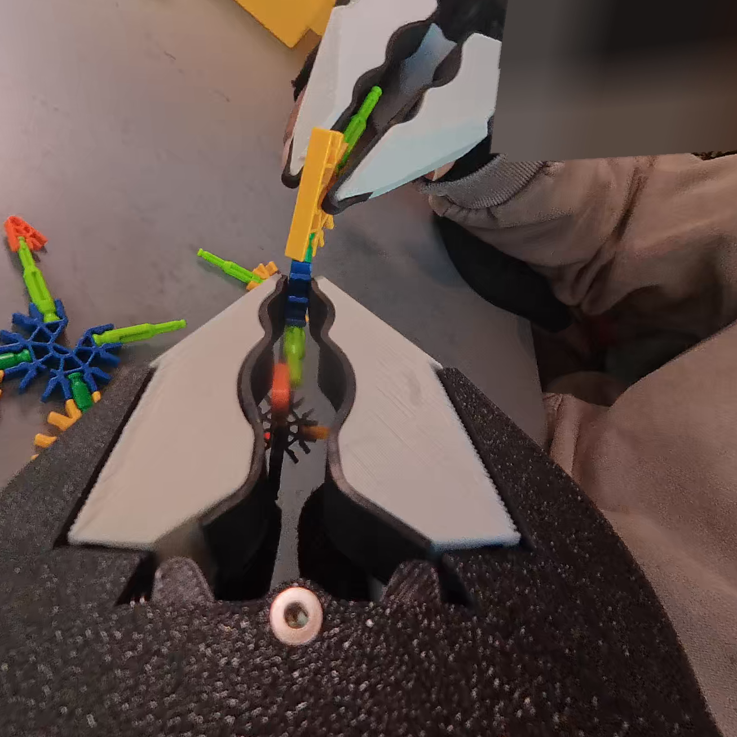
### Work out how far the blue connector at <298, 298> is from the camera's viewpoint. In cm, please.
13.1 cm

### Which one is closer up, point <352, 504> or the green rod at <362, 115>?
point <352, 504>

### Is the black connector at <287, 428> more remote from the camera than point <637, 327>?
no

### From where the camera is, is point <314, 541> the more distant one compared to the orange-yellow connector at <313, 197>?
yes

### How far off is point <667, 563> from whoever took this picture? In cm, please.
26.0 cm

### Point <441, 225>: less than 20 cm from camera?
no

